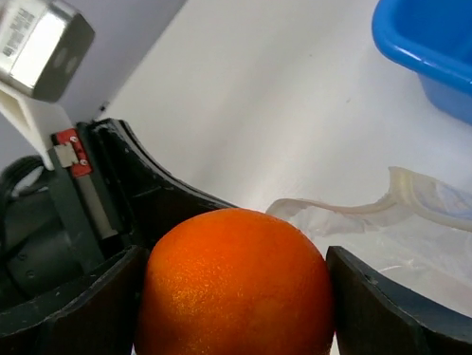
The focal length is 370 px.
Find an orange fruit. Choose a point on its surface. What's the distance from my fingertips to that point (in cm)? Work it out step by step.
Where the fingertips would meet: pixel (237, 254), depth: about 14.9 cm
Orange fruit: pixel (237, 328), depth: about 10.6 cm
Forward = object depth - fingertip depth = 10.6 - 14.9 = -4.3 cm
Right of the fingertips: about 0.1 cm
Down from the fingertips: about 1.6 cm
Straight-line distance = sqrt(forward^2 + right^2 + down^2) = sqrt((-4.3)^2 + 0.1^2 + 1.6^2) = 4.6 cm
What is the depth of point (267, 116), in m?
0.460
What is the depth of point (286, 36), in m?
0.482
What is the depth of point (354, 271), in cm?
11.5
